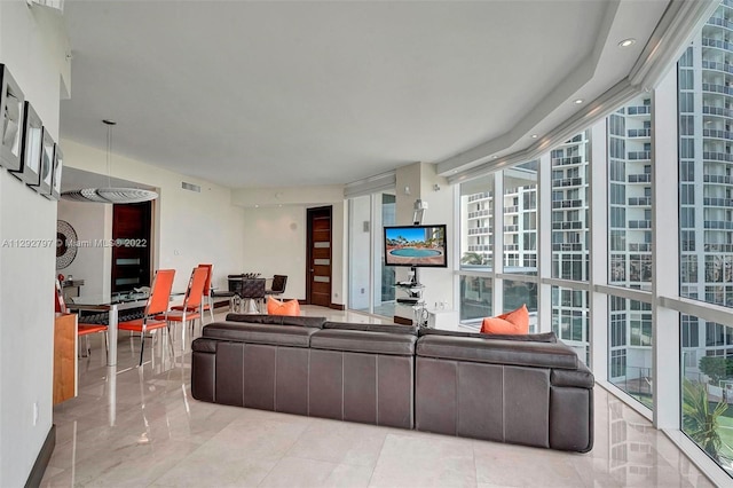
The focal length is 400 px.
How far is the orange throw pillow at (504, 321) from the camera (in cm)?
302.3
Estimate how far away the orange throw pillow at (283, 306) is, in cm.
357.4
